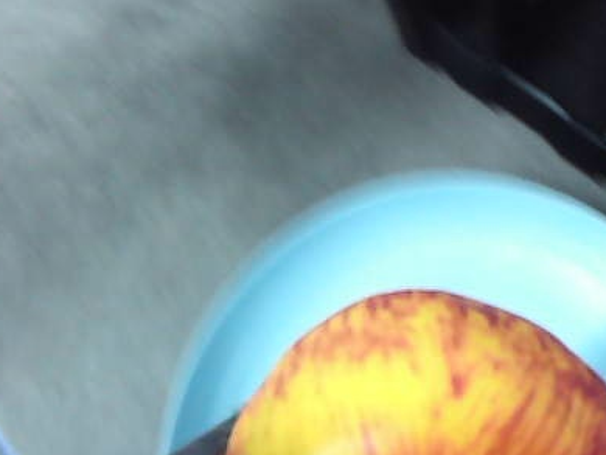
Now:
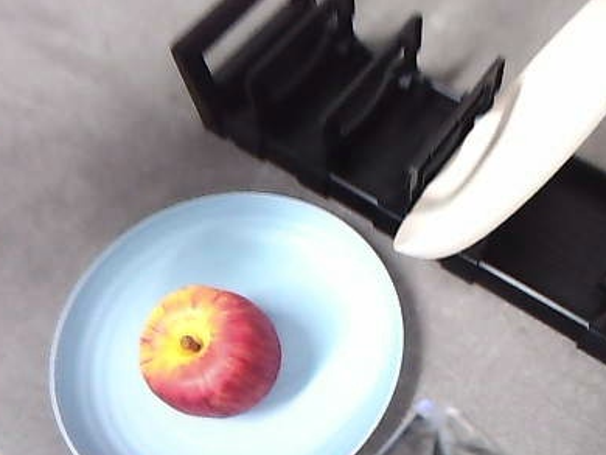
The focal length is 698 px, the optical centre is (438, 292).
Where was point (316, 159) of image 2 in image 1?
[591, 108]
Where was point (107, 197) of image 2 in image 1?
[260, 163]
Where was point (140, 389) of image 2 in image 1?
out of view
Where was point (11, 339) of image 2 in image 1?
[125, 384]
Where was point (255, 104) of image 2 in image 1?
[492, 11]
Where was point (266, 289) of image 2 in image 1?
hidden
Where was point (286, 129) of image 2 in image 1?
[539, 51]
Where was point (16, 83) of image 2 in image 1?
out of view
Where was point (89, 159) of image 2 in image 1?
[236, 99]
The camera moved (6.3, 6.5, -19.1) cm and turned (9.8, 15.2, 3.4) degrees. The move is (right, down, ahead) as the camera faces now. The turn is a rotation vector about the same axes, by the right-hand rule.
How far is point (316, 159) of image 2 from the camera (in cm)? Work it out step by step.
Same point in image 1: (591, 108)
Lens distortion: small
Without the rotation = (591, 108) rotated by (-9.8, -15.2, -3.4) degrees = (394, 231)
Parallax in x = 394 - 316 = 78 px
Pixels from centre = 394 - 438 = -44 px
Depth = (focal length * move right - pixels from centre * move ahead) / parallax = (698 * 6.3 - (-44) * (-19.1)) / 78 = (4397.4 - 840.4) / 78 = 3557 / 78 = 45.6 cm
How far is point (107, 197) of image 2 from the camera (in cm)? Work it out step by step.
Same point in image 1: (260, 163)
Lens distortion: small
Without the rotation = (260, 163) rotated by (-9.8, -15.2, -3.4) degrees = (43, 294)
Parallax in y = 294 - 197 = 97 px
Pixels from centre = 294 - 292 = 2 px
Depth = (focal length * move down - pixels from centre * move ahead) / parallax = (698 * 6.5 - 2 * (-19.1)) / 97 = (4537 - (-38.2)) / 97 = 4575.2 / 97 = 47.2 cm
